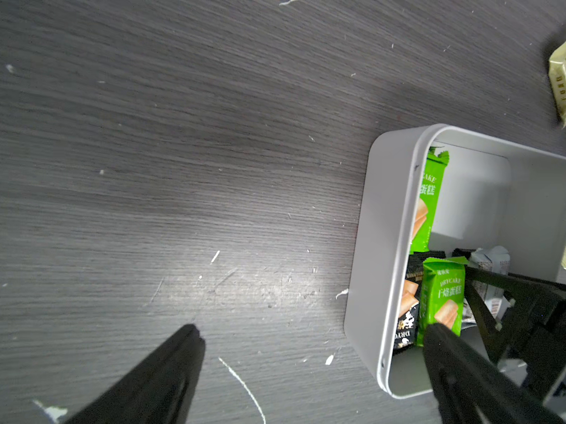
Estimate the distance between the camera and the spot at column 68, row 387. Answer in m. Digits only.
0.163
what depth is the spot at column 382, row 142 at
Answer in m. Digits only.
0.176
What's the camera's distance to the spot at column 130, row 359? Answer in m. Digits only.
0.170
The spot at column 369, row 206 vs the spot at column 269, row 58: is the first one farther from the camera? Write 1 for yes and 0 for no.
1
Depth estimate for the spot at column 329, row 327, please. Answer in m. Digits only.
0.208
